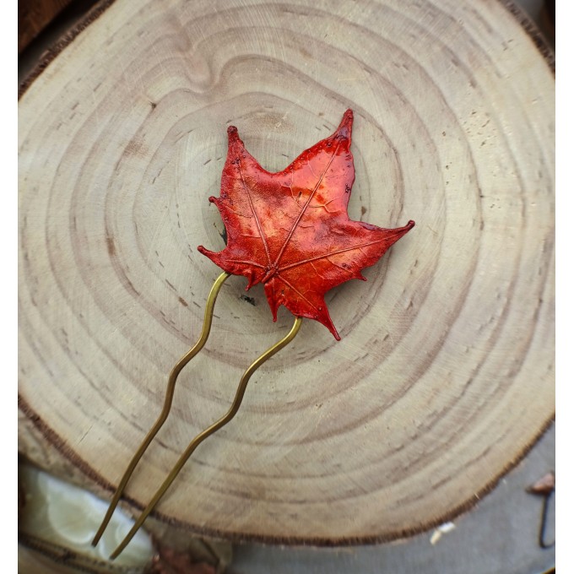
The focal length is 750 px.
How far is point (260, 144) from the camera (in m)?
0.221
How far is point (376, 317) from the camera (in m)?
0.218
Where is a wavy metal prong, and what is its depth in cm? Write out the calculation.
Position in the image: (165, 402)
Edges: (94, 544), (226, 273)
Apparent span = sqrt((226 - 94)^2 + (544 - 273)^2) = 301 px
Real span ≈ 8.7 cm
Depth = focal length * real span / apparent span = 750 * 8.7 / 301 = 21.7 cm
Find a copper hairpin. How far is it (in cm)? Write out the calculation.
Position in the image: (281, 258)
Edges: (112, 555), (352, 113)
Apparent span = sqrt((352 - 112)^2 + (555 - 113)^2) = 503 px
Real span ≈ 14.1 cm
Depth = focal length * real span / apparent span = 750 * 14.1 / 503 = 21.0 cm
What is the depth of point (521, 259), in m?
0.214
